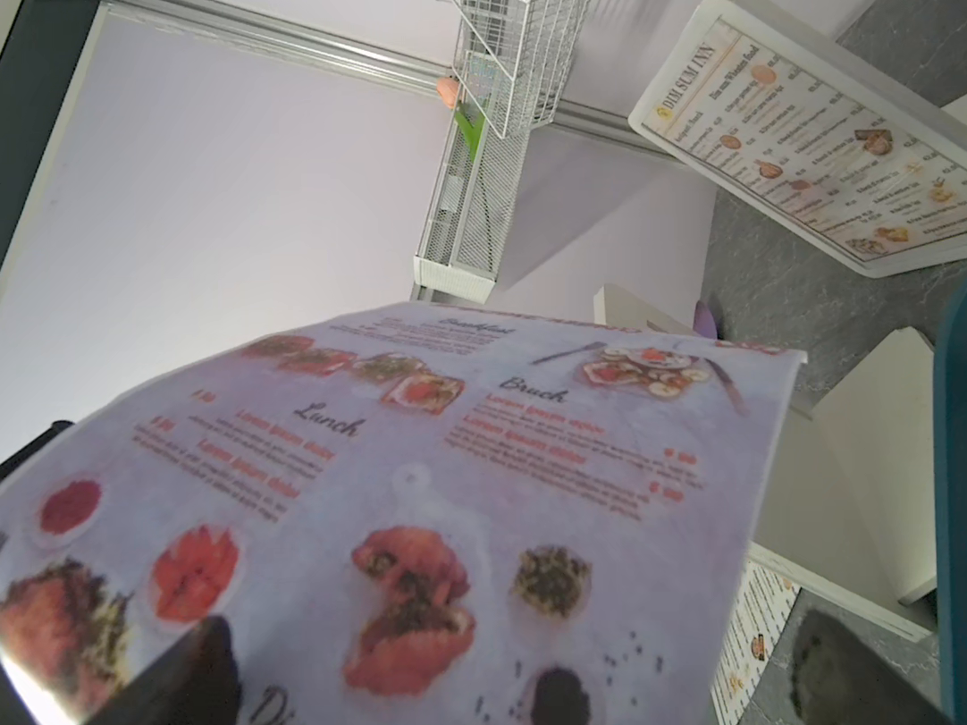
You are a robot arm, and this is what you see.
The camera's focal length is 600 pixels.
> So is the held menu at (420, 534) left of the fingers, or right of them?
Left
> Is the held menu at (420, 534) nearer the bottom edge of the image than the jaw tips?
No
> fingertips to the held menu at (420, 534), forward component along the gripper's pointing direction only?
1.4cm
